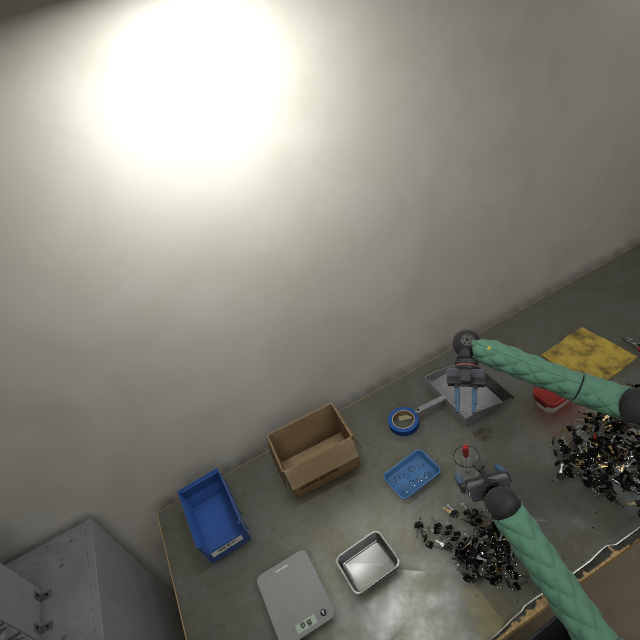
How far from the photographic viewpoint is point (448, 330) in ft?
6.622

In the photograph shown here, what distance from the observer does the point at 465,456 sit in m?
1.540

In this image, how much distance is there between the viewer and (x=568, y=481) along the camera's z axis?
1.514 m

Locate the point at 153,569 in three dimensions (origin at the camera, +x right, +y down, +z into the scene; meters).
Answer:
(-0.666, 0.998, 1.972)

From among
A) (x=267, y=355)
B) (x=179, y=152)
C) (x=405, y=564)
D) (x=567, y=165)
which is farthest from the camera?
(x=567, y=165)

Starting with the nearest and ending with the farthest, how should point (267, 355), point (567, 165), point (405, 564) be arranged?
point (405, 564) → point (267, 355) → point (567, 165)

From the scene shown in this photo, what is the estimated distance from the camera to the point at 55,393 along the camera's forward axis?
1.393 meters

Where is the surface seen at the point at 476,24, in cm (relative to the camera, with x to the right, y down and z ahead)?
(43.8, -82.8, 138.1)

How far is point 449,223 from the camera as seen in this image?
1.720 meters

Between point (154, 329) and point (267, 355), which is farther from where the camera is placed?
point (267, 355)

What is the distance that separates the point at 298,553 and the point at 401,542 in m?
0.318

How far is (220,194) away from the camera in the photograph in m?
1.308

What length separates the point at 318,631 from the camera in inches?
53.62

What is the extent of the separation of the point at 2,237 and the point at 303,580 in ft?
4.002

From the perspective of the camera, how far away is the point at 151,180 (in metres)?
1.214

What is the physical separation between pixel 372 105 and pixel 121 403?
3.751 feet

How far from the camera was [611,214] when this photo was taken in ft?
6.892

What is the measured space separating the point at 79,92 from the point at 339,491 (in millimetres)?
1360

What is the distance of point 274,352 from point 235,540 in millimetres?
610

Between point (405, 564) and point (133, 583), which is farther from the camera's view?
point (133, 583)

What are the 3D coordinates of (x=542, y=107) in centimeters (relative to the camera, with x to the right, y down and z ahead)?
(73.9, -70.5, 163.7)

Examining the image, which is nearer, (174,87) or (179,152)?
(174,87)

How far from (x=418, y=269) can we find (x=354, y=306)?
272 mm
